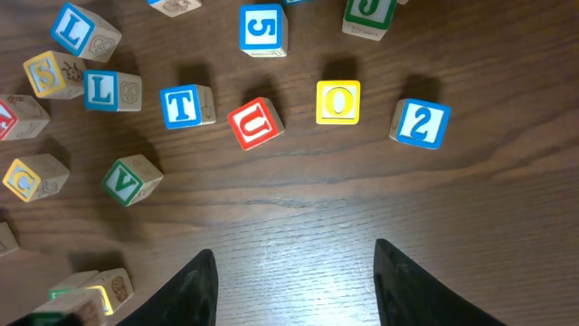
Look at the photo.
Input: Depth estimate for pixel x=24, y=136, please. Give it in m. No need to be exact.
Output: Pixel x=24, y=136 sits about 0.27 m away.
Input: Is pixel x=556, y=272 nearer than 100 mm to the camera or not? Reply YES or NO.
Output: NO.
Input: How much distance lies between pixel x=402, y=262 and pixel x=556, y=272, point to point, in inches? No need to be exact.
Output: Approximately 10 in.
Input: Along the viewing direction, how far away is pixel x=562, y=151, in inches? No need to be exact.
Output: About 8 in from the camera.
